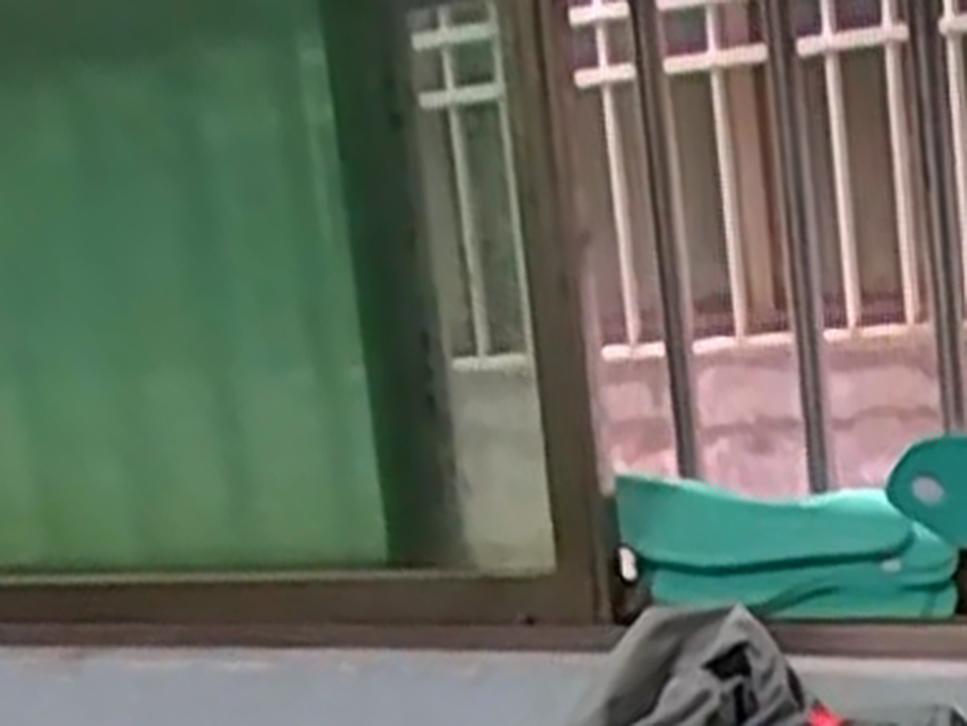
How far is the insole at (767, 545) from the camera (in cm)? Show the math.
Endpoints: (620, 539), (958, 563)
Real size ≈ 25.7 cm
Size in the image = √((958 − 620)² + (563 − 539)²) = 339 px
Focal length ≈ 1830 px
Distance from the camera = focal length × real size / size in the image = 1830 × 25.7 / 339 = 138.7 cm
